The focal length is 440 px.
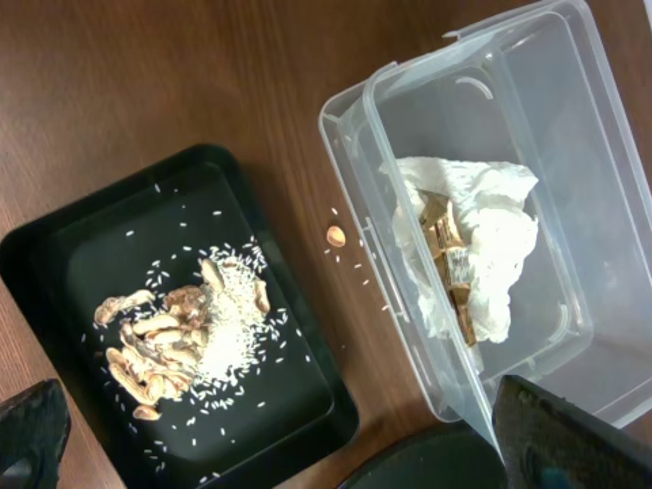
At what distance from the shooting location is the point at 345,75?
0.392 m

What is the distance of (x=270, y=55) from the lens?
37.3 cm

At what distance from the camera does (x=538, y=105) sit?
0.415 meters

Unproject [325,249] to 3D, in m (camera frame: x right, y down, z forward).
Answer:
(-0.002, 0.004, 0.395)

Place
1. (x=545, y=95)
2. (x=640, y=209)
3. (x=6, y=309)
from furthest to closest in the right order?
(x=545, y=95)
(x=640, y=209)
(x=6, y=309)

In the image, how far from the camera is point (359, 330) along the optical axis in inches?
16.08

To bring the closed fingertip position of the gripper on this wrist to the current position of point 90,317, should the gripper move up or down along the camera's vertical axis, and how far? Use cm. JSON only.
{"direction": "down", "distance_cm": 2.5}

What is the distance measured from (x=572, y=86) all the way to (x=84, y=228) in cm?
41.3

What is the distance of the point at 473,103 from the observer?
0.423 metres

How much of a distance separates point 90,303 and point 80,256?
39 mm

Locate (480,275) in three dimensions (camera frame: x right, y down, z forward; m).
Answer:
(0.136, 0.027, 0.407)

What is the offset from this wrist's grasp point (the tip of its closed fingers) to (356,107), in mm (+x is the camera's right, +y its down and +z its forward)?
(32, -139, 247)

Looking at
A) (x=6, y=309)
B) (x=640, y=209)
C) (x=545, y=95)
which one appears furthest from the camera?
(x=545, y=95)

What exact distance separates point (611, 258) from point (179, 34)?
1.369ft

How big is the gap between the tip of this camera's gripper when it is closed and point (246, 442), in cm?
32.6

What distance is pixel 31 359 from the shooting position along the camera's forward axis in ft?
1.087

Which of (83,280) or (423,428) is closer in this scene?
(83,280)

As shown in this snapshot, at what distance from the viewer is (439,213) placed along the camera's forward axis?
37.4 centimetres

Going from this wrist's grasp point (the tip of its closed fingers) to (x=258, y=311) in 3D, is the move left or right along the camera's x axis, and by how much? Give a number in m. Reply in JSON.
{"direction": "left", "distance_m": 0.049}

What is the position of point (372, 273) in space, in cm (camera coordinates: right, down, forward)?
(4.2, 2.7, 40.9)

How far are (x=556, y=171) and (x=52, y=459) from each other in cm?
45.3

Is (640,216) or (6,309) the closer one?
(6,309)

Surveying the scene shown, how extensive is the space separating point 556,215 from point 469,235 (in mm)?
107

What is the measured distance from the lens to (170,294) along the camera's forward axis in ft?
1.135

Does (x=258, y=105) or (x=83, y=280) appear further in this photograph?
(x=258, y=105)

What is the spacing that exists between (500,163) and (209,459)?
37.2cm

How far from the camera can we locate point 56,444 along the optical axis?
85mm
